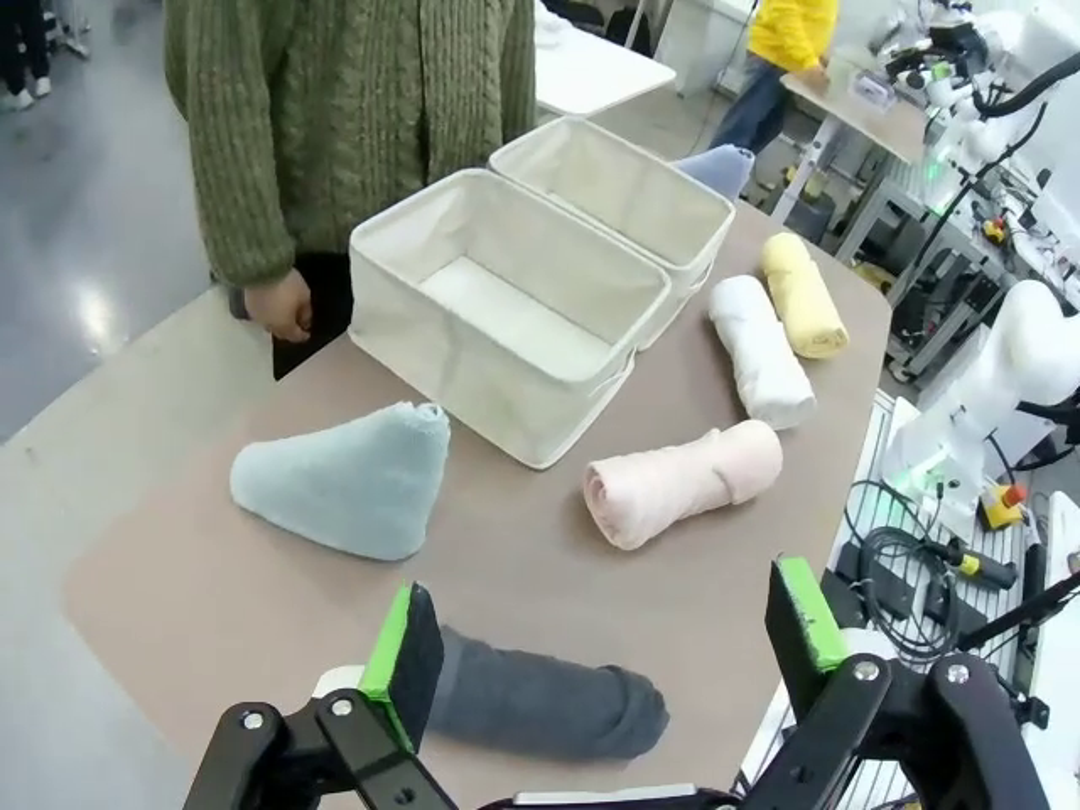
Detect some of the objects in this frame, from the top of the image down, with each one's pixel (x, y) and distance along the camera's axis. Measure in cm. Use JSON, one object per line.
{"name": "light blue folded towel", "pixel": [726, 169], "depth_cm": 82.9}
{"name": "white fabric storage basket", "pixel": [679, 223], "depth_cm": 82.9}
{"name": "yellow rolled towel", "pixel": [799, 292], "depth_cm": 81.2}
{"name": "white fabric storage basket", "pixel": [517, 316], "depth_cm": 73.9}
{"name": "white rolled towel", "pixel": [775, 390], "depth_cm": 67.6}
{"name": "light blue folded towel", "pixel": [368, 486], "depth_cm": 44.0}
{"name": "pink rolled towel", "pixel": [635, 498], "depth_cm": 54.0}
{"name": "dark gray rolled towel", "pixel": [517, 702], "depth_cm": 40.8}

